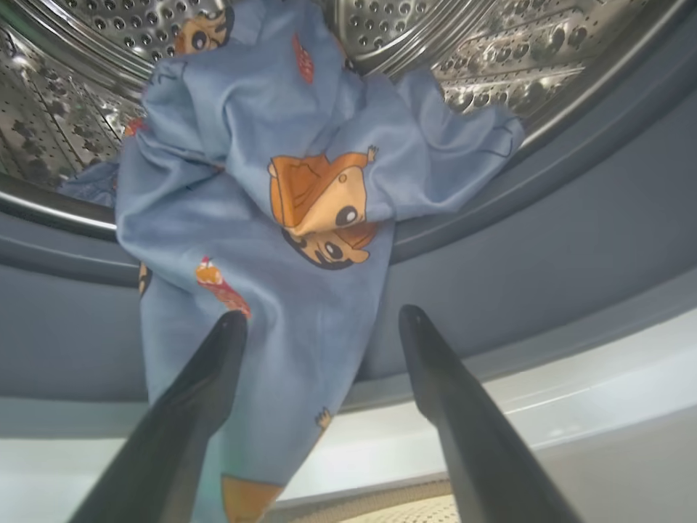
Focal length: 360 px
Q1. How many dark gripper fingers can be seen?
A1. Two

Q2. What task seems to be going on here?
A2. Loading or unloading a washing machine

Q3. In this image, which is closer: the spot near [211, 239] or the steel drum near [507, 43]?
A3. the spot near [211, 239]

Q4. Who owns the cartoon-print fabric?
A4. Can't tell from the photo

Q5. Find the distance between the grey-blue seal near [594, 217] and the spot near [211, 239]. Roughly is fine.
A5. 13 centimeters

